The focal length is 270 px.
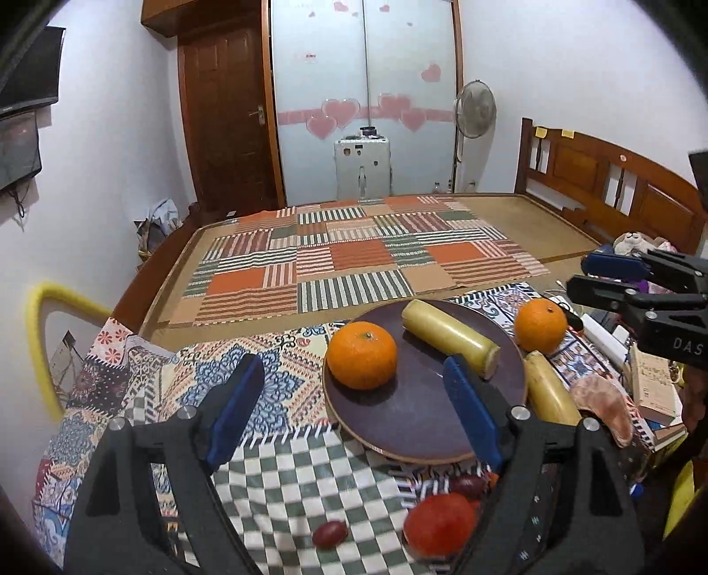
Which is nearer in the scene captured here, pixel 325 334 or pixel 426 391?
pixel 426 391

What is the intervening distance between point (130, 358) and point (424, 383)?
541mm

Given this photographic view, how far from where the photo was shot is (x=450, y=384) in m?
0.10

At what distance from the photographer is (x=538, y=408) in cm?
19.0

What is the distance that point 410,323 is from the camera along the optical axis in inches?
10.75

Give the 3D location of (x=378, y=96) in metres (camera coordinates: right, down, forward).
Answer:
(0.177, -1.433, 1.702)

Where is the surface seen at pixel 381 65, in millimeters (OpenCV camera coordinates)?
(200, -1666, 1554)

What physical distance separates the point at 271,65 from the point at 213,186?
1.37m

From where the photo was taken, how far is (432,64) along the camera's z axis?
1.58 metres

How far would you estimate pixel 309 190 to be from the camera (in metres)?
2.03

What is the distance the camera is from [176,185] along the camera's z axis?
6.661 ft

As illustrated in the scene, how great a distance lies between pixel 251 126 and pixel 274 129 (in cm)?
69.1

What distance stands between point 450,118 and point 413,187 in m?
0.71

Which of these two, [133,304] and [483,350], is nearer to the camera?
[483,350]

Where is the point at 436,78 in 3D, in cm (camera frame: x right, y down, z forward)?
(66.2, -167.3, 165.0)

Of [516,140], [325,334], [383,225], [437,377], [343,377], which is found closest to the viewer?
[343,377]

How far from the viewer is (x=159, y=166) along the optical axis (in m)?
1.68

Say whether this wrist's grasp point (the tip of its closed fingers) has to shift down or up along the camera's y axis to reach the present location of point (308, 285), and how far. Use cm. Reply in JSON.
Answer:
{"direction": "up", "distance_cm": 3.6}

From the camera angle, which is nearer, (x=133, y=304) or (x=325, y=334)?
(x=325, y=334)

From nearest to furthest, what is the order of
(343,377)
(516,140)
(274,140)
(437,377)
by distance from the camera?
(343,377)
(437,377)
(516,140)
(274,140)

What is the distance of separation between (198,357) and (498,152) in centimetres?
208.7

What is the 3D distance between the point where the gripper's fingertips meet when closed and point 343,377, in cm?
10.0

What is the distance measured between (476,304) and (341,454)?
25.6 centimetres

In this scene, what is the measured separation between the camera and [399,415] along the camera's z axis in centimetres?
21.4

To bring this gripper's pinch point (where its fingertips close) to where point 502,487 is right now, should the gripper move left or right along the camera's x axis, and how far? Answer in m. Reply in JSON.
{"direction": "right", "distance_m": 0.035}

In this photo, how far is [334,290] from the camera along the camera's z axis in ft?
2.31

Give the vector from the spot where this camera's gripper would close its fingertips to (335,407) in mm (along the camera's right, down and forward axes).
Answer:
(-16, 66, 78)
